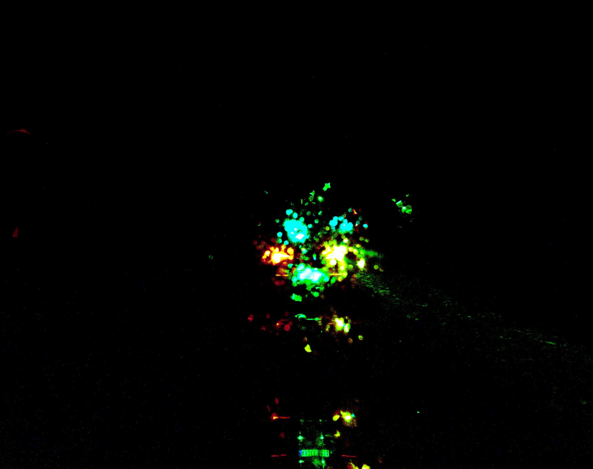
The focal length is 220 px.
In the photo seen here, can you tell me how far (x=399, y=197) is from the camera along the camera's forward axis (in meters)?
18.3

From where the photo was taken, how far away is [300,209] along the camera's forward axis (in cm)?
5007

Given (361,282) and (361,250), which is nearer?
(361,282)

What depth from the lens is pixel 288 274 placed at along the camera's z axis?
4.94m

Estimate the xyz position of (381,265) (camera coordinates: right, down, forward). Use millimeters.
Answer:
(3374, 1332, 9250)

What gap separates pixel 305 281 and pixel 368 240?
348 inches

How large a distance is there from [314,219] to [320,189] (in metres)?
7.34

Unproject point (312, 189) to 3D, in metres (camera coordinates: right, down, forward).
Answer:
(2.72, -10.12, 52.08)

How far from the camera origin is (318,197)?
4932cm

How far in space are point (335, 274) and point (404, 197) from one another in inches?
603

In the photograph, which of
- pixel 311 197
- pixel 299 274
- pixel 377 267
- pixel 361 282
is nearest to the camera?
pixel 299 274

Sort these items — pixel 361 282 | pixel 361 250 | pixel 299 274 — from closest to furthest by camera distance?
pixel 299 274 < pixel 361 282 < pixel 361 250

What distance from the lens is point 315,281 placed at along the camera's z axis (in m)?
4.87

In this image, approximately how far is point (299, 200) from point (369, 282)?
4459cm

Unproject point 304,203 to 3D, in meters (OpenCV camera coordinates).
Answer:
(0.80, -6.60, 50.03)

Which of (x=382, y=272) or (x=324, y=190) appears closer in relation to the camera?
(x=382, y=272)

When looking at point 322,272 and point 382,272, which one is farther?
point 382,272

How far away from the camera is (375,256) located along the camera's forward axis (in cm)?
1116

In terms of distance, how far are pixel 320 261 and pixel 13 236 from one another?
45.3 ft

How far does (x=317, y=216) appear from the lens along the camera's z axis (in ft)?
161

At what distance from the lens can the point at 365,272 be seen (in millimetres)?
7833

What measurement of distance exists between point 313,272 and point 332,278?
43cm

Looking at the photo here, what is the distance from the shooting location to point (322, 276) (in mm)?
4861
